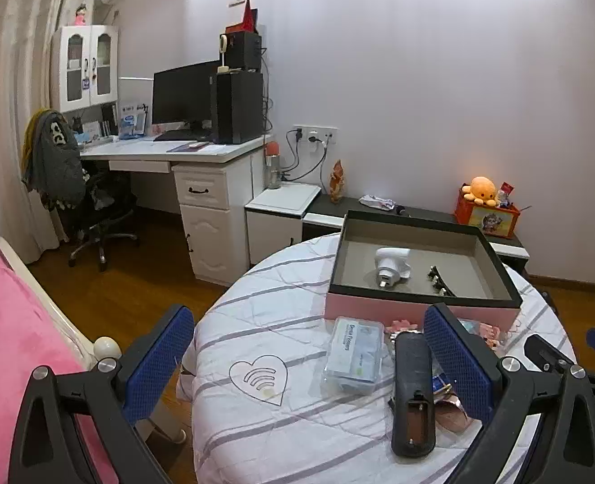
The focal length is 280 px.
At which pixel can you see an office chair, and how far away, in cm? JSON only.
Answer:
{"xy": [82, 198], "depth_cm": 122.7}

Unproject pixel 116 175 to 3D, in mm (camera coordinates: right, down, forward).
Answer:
(-1203, -418, 1523)

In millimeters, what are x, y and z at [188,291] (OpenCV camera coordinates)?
(-601, 275, 1433)

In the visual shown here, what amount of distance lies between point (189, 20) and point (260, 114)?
94.0 centimetres

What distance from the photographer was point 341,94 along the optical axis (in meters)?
1.312

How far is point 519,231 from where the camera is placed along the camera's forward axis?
131.3 centimetres

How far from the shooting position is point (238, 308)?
1.221 ft

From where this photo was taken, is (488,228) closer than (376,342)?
No

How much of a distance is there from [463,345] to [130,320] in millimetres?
1492

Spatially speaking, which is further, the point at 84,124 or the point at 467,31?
the point at 84,124

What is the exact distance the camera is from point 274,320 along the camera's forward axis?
35.6 centimetres

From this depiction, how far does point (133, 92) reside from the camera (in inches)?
66.70

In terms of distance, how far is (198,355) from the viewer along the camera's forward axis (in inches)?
12.24

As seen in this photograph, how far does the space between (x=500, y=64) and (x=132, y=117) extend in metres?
2.506

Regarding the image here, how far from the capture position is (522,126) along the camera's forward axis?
1.047 m

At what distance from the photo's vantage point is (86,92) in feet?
4.741

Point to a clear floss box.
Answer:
(353,354)

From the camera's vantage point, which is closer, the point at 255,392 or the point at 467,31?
the point at 255,392

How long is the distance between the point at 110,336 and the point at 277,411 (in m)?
1.272

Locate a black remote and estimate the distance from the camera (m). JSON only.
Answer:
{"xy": [412, 393], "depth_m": 0.232}

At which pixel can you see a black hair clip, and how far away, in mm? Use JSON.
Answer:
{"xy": [439, 280], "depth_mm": 402}
